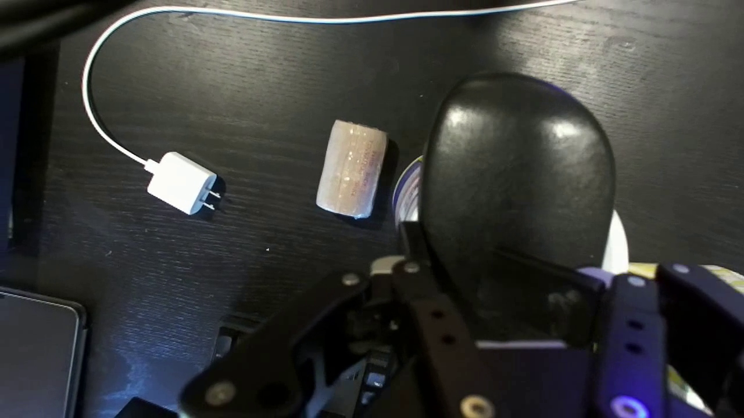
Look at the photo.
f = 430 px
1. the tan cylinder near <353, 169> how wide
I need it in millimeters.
50mm
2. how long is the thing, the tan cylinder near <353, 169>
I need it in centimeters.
7.7cm
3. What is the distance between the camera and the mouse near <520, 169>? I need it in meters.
0.149m
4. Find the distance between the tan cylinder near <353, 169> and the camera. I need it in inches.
14.2in
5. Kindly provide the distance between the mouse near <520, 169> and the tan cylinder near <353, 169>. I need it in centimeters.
22.4cm
